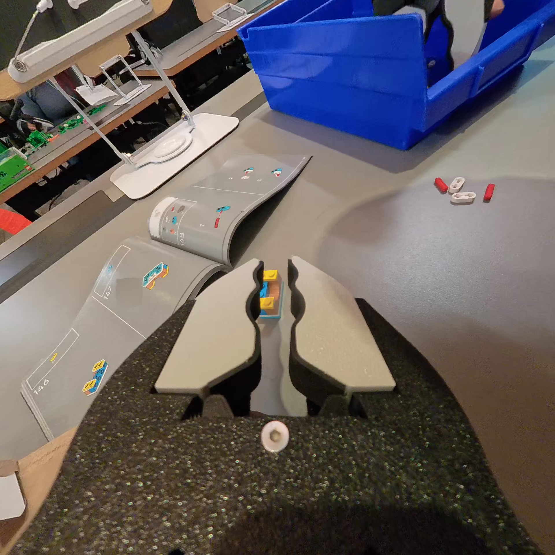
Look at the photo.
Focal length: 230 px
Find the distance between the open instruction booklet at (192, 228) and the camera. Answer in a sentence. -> From where the picture was taken, the open instruction booklet at (192, 228) is about 22.8 centimetres away.
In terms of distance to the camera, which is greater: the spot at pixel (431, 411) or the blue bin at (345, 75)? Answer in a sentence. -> Out of the spot at pixel (431, 411) and the blue bin at (345, 75), the one further from the camera is the blue bin at (345, 75).
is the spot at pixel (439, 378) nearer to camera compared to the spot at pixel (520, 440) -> yes
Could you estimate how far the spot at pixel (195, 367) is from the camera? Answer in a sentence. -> The range from the camera to the spot at pixel (195, 367) is 6.8 centimetres.
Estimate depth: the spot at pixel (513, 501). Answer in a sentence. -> The distance between the camera and the spot at pixel (513, 501) comes out to 9.9 centimetres.
